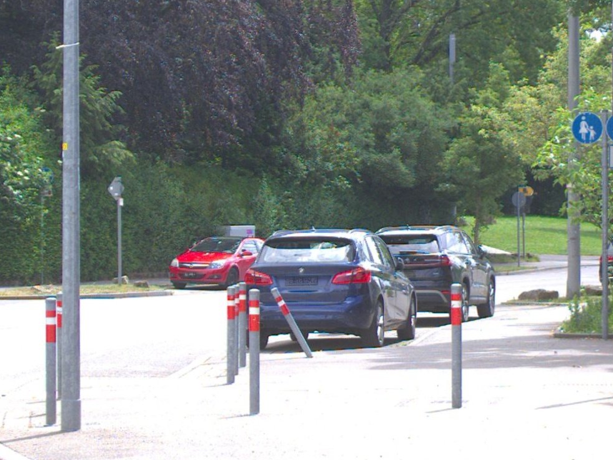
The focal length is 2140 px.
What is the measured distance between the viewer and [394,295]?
27695 millimetres

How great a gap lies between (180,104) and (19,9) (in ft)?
21.1

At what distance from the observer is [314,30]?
6903 centimetres

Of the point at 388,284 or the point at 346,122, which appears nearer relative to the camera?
the point at 388,284

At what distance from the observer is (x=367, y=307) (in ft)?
89.4

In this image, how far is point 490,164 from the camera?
246 ft

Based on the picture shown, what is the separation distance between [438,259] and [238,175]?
32414 mm

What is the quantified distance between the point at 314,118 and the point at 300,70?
149 inches

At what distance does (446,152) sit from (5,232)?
83.7ft

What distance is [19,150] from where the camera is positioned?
54947 millimetres

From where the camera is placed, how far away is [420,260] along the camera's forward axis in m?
29.6

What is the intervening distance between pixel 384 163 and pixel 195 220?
13627 mm

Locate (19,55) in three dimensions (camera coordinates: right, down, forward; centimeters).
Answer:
(-811, -489, 6059)

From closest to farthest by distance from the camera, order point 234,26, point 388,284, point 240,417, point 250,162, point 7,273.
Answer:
point 240,417 → point 388,284 → point 7,273 → point 234,26 → point 250,162

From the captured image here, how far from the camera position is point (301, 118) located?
71.0m

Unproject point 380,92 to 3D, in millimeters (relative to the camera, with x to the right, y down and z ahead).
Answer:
(2718, -5012, 78388)

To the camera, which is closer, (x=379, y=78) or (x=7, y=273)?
(x=7, y=273)

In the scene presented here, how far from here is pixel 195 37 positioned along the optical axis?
199 ft

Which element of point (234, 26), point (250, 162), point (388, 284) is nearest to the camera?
point (388, 284)

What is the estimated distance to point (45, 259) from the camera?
181ft

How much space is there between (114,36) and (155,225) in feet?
17.9

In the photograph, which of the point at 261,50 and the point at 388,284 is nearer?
the point at 388,284

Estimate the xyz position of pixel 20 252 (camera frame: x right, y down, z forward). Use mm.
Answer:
(-7305, 567, 54860)
